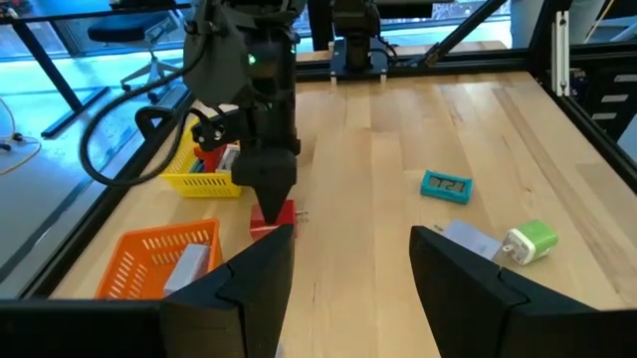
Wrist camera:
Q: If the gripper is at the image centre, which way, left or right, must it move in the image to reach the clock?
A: Right.
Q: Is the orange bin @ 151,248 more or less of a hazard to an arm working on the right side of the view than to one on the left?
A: Less.
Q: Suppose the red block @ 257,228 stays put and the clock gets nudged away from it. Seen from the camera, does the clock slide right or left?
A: Right.
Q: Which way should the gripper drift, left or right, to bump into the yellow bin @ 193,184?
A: Left.
